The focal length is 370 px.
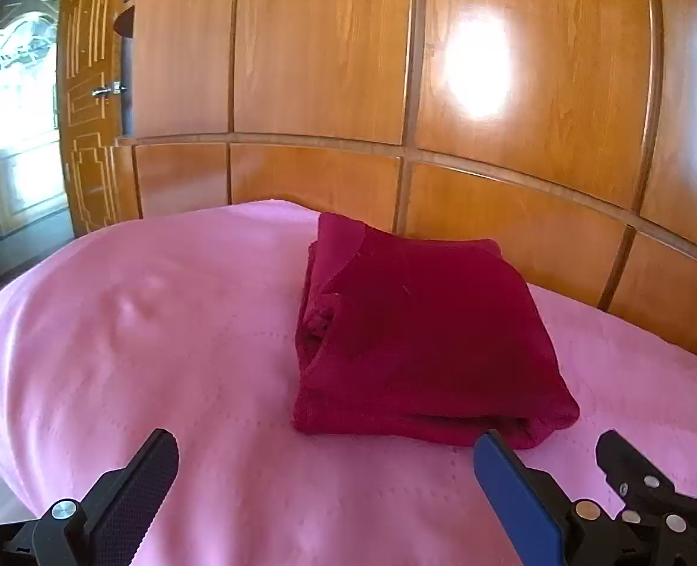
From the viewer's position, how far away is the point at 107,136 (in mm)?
1420

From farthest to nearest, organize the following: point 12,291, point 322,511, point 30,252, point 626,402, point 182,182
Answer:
point 30,252 > point 182,182 > point 12,291 > point 626,402 > point 322,511

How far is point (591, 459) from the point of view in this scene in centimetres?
22.9

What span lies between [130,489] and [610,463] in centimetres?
15.4

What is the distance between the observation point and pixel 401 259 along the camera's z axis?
34.3 cm

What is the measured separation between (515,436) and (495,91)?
52.1cm

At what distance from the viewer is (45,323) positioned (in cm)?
30.4

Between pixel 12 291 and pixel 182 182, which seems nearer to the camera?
pixel 12 291

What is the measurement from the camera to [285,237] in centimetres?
56.8

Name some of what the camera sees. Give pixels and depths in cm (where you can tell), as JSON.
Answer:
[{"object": "dark red garment", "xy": [416, 341], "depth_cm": 25.3}, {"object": "glossy wooden headboard wall", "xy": [445, 114], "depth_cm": 56.3}, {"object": "pink bedspread", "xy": [148, 352], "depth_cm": 29.8}, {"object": "dark doorway", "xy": [12, 133]}]

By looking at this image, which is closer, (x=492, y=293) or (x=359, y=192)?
(x=492, y=293)

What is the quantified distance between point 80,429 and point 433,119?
2.112 ft

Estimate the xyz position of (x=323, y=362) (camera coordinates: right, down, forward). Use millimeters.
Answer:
(-16, 51, 231)

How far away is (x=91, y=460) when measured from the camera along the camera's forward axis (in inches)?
7.48

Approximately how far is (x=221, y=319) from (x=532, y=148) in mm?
529

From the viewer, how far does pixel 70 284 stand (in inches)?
14.41

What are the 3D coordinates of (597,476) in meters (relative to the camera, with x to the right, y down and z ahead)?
(0.205, 0.145, 0.213)

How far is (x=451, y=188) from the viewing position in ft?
2.006
